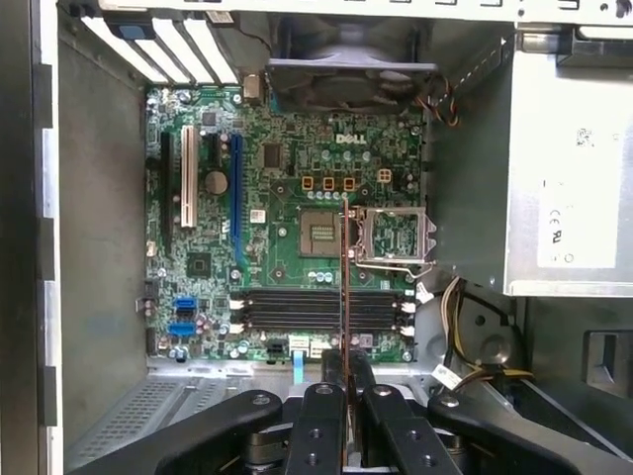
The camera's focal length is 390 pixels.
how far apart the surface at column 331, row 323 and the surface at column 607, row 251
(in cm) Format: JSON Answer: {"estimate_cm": 21.3}
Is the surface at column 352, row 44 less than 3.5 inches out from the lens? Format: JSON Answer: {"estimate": false}
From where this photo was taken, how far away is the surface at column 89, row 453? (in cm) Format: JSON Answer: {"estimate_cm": 24.5}
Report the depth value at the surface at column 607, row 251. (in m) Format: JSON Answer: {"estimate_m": 0.211}
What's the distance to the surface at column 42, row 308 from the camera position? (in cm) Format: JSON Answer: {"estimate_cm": 19.8}
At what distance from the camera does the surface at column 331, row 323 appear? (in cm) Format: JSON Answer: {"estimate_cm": 35.1}
